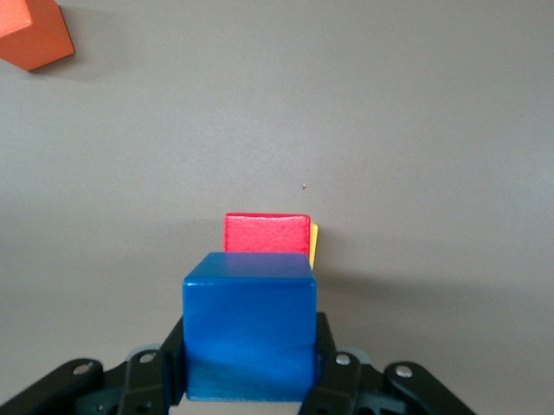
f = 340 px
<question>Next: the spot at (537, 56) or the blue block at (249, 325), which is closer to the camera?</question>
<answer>the blue block at (249, 325)</answer>
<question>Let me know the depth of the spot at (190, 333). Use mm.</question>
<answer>129 mm</answer>
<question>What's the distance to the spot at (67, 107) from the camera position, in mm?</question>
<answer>306 mm</answer>
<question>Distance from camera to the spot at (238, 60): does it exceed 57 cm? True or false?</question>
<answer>false</answer>
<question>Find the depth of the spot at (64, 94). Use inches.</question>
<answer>12.1 in</answer>
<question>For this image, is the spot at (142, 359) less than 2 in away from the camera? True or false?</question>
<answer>false</answer>
